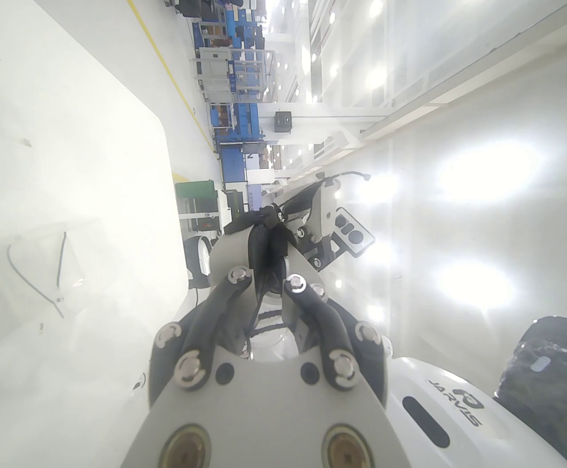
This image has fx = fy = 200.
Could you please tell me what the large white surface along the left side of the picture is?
A white tabletop
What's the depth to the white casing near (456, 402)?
1 ft
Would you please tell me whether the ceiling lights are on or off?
On
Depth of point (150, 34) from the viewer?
7 ft
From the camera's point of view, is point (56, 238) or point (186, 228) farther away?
point (186, 228)
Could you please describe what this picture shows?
A sideways view from a robot's wrist camera shows a grey and black gripper beside a white table, in a bright industrial hall with blue equipment in the background.
